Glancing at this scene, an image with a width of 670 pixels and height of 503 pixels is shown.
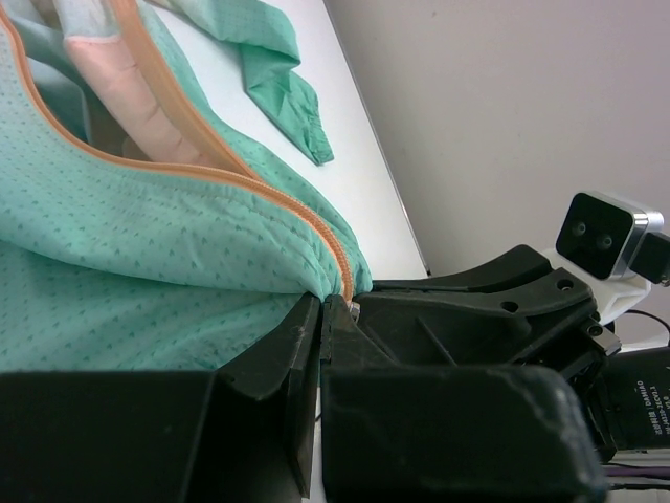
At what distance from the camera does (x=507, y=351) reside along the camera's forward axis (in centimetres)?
20.3

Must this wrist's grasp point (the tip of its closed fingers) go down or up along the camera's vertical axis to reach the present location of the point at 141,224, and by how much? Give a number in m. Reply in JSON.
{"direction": "up", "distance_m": 0.030}

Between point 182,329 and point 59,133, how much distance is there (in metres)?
0.145

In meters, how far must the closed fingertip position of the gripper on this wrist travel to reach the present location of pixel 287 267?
0.018

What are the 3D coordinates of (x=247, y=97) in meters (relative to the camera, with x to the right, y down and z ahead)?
(-0.104, -0.184, 0.471)

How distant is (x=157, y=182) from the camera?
0.631ft

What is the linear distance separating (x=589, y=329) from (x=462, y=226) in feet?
1.811

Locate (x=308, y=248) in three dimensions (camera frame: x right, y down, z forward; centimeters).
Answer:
(-1.1, -0.3, 15.3)

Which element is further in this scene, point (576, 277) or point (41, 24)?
point (41, 24)

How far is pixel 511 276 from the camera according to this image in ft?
0.748

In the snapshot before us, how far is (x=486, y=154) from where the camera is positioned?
0.693 meters

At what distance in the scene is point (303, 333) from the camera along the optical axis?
10.2 cm

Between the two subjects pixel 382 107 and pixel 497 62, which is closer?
pixel 497 62

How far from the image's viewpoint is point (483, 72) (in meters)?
0.669

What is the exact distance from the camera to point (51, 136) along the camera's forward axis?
223mm

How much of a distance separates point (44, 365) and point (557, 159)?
688 mm

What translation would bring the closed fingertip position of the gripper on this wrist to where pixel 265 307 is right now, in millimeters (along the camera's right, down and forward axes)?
(-23, 4, 14)

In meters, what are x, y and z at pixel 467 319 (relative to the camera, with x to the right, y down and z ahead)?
(0.063, 0.030, 0.199)

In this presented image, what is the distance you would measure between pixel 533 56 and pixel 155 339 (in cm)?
68.2

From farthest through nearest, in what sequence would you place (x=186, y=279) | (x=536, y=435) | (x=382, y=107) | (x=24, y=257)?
(x=382, y=107) → (x=24, y=257) → (x=186, y=279) → (x=536, y=435)

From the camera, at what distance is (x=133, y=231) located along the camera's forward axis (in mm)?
176

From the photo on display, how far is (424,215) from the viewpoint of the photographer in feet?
2.549

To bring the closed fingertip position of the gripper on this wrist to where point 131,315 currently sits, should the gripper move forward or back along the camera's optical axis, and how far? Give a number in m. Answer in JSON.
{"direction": "forward", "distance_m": 0.027}

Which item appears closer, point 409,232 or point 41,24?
point 41,24

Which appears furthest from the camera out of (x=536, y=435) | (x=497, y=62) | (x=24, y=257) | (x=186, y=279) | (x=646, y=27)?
(x=497, y=62)

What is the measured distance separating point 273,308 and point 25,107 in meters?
0.197

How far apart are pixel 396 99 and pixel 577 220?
0.592 metres
